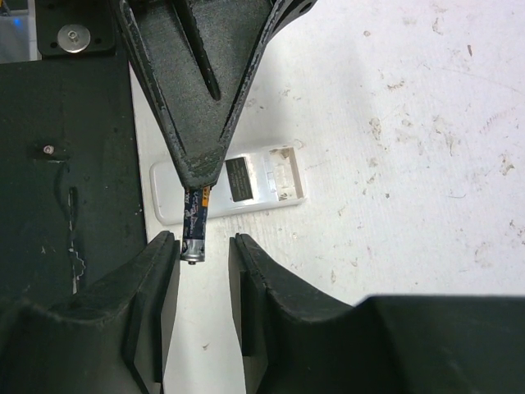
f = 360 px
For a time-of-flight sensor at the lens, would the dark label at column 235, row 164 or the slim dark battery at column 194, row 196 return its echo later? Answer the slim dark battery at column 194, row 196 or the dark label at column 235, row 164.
the dark label
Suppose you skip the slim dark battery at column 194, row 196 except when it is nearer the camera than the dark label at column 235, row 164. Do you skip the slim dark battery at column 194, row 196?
no
